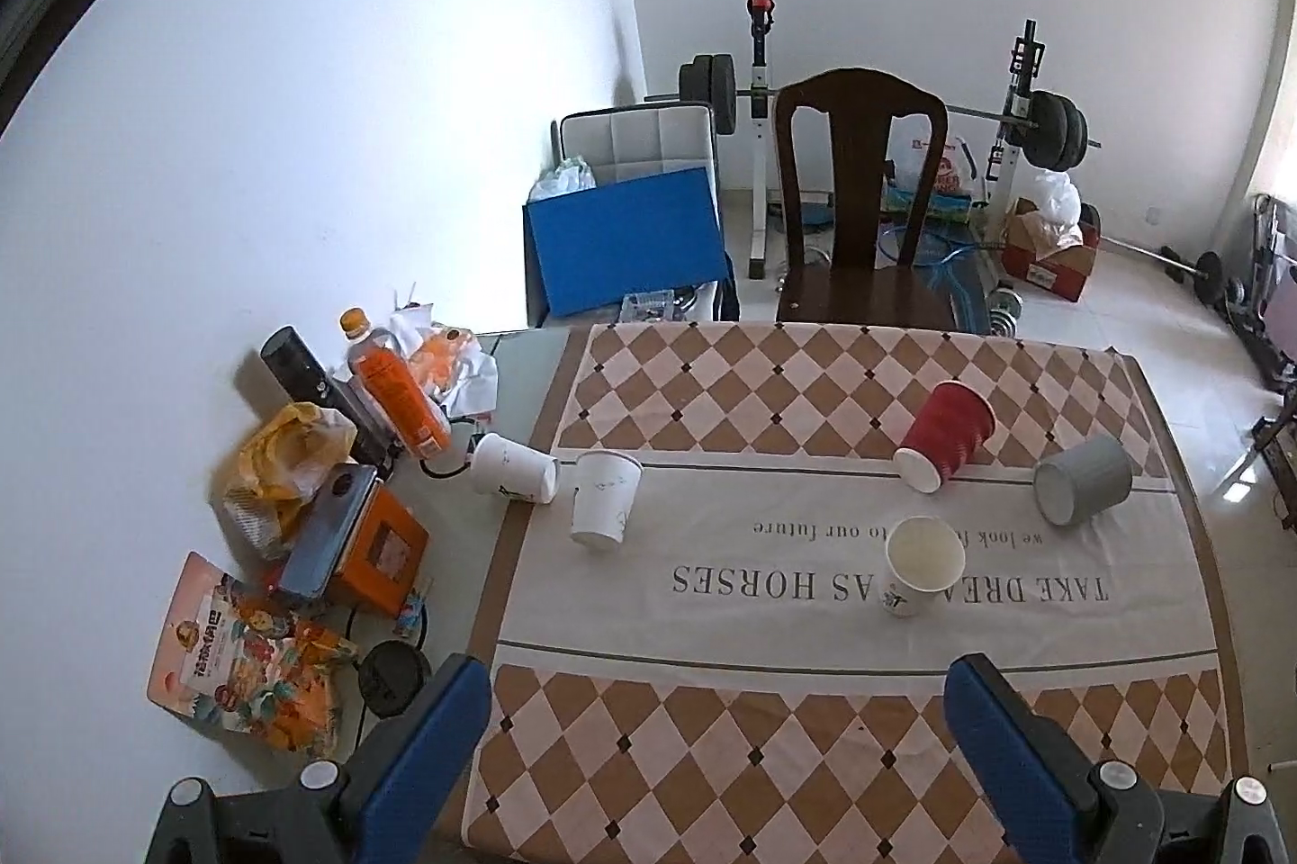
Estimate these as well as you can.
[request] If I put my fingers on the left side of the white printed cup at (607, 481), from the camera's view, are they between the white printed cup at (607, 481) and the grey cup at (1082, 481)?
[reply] No
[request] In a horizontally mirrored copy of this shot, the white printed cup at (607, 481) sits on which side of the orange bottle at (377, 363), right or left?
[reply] Left
